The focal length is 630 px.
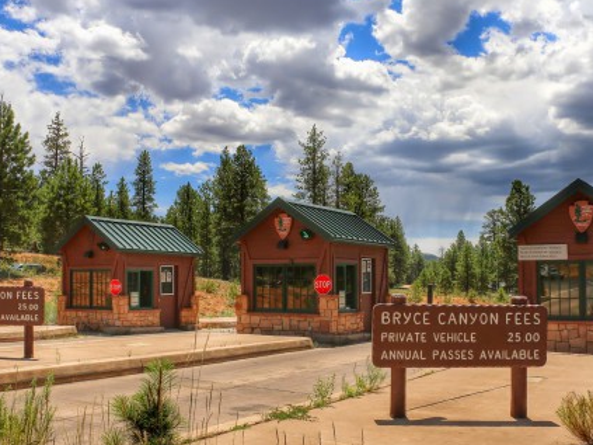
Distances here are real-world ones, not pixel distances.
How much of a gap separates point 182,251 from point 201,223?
48.7 m

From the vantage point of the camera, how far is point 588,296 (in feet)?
54.3

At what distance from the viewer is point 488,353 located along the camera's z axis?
8.39 m

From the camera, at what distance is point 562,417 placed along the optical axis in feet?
23.1

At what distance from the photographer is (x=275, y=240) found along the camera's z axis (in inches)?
857

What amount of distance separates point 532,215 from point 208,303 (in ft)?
70.4

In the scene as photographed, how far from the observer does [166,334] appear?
21.7 meters

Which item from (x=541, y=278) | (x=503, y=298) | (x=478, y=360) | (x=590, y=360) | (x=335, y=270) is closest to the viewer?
(x=478, y=360)

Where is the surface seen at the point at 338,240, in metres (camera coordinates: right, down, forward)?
(1.35, 0.59, 20.38)

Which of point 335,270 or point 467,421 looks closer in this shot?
point 467,421

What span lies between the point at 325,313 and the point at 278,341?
9.41ft

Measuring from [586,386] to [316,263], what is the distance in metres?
11.0

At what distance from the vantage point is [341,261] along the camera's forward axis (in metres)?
21.2

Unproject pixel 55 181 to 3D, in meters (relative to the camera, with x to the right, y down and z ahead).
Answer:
(-20.95, -3.51, 55.20)

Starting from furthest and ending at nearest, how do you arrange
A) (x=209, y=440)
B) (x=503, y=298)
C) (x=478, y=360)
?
1. (x=503, y=298)
2. (x=478, y=360)
3. (x=209, y=440)

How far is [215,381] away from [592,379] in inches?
276

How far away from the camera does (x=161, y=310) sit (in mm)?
24139

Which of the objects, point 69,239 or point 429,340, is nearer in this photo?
point 429,340

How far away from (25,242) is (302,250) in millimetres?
32770

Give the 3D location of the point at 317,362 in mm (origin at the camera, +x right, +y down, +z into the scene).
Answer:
(515, 3440, 15427)

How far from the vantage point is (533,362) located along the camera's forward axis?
329 inches

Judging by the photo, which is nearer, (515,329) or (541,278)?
(515,329)

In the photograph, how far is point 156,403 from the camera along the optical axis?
5.16 m
